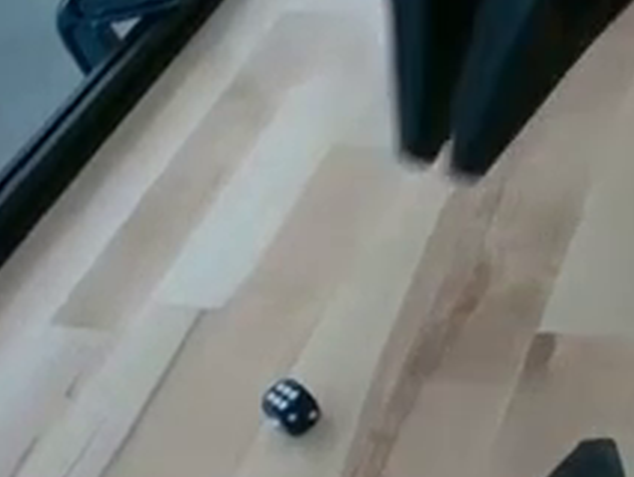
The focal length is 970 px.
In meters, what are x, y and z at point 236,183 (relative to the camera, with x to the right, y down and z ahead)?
(-0.033, -0.024, 0.460)

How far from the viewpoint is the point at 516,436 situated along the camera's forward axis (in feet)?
0.969

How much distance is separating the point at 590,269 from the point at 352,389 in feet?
0.306

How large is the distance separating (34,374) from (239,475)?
12.3cm

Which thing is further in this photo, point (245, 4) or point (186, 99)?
point (245, 4)

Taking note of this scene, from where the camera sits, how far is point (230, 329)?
390 mm

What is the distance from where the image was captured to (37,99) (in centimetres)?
283.4

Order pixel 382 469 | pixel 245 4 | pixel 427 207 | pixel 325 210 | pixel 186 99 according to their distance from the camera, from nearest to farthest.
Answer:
pixel 382 469 < pixel 427 207 < pixel 325 210 < pixel 186 99 < pixel 245 4

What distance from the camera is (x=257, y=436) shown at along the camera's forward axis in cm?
34.3

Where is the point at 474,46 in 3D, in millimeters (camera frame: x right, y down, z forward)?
(35, -43, 216)

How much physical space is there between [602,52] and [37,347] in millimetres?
271

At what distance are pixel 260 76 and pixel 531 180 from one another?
190 mm

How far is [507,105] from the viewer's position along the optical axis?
216 mm

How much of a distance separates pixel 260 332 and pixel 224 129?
14.9 centimetres

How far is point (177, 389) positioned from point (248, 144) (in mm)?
145

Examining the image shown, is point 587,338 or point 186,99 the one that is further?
point 186,99

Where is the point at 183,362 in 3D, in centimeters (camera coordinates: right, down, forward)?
(-4.9, 4.8, 38.9)

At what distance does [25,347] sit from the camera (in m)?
0.436

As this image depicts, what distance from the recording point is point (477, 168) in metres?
0.224

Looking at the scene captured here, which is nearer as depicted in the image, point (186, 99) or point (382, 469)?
point (382, 469)

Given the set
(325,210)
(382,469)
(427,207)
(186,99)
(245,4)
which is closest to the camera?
(382,469)

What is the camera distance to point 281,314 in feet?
1.257

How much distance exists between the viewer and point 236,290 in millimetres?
405
